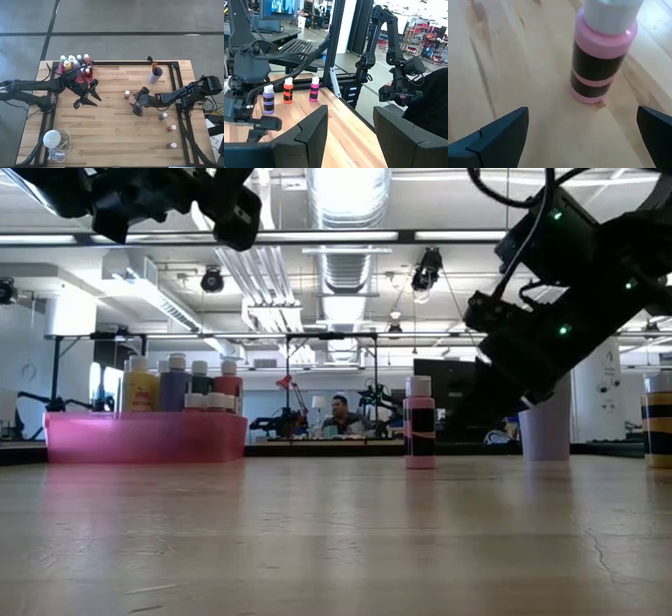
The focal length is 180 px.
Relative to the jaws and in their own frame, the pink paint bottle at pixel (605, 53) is 0.3 in to the right, 1.5 in up and 0.0 in back.
